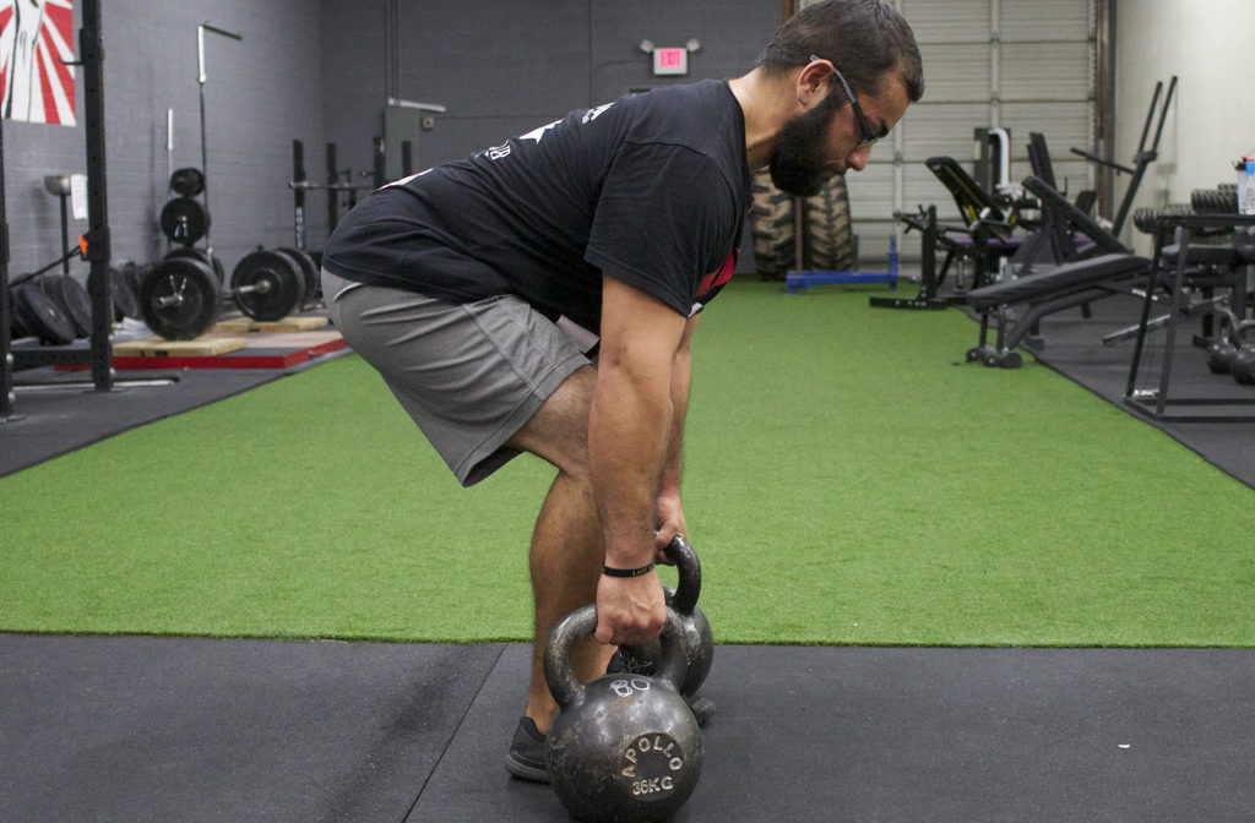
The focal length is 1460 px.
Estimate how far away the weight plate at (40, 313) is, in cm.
591.0
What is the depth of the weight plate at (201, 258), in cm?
762.9
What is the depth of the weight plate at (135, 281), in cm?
746.1
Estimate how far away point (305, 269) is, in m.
8.711
